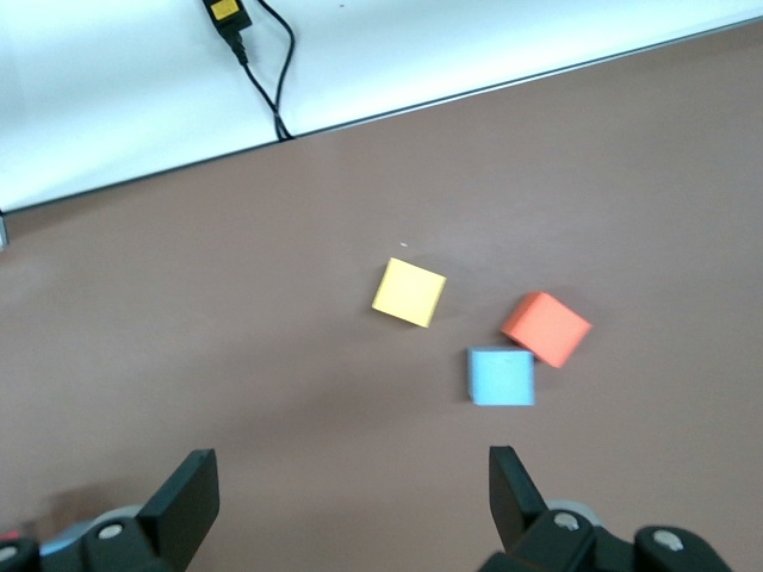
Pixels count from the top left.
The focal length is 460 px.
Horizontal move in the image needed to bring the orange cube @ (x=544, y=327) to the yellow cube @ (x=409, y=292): left.
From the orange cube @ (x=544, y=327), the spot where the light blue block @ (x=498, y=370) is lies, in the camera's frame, 5 centimetres left, 5 centimetres down and 0 centimetres forward.
